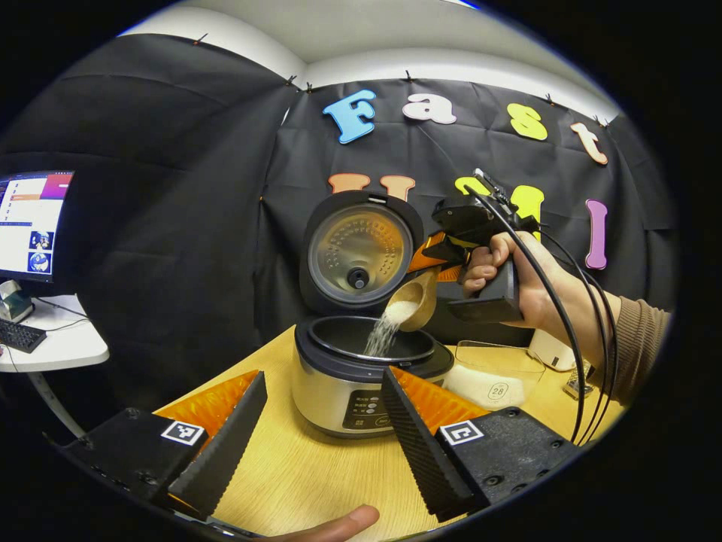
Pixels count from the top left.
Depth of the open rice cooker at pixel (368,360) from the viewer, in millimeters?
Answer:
239
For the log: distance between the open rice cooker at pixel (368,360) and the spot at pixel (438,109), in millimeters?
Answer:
1050
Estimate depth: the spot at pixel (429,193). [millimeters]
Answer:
756
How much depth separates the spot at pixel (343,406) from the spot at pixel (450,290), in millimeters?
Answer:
511
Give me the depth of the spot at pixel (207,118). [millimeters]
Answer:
595
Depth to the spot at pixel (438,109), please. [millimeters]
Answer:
737
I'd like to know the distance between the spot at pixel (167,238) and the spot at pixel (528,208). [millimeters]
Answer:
1216
